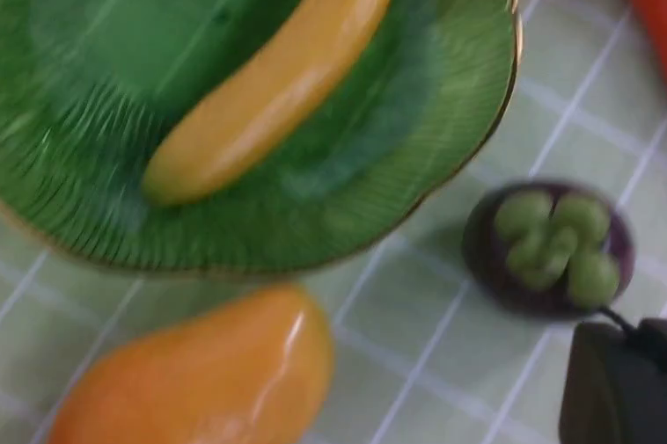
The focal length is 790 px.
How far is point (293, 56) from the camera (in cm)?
30.1
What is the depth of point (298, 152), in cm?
33.3
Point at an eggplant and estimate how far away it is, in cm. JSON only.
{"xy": [546, 236], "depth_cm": 28.2}
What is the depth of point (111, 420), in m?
0.280
